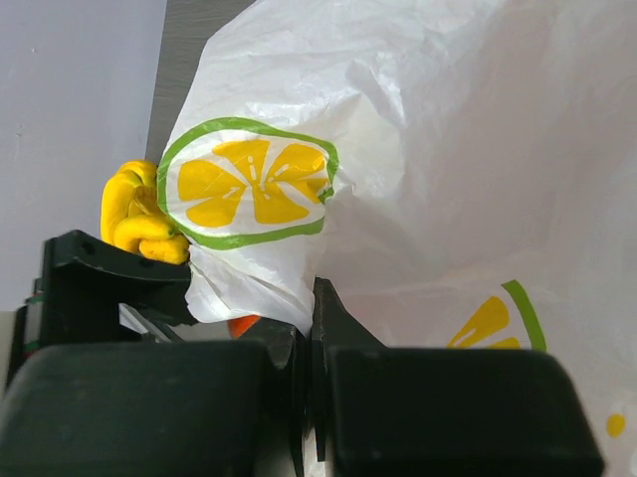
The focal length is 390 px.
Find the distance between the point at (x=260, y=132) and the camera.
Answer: 175 millimetres
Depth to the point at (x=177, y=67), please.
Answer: 617 millimetres
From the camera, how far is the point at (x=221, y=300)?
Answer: 126 millimetres
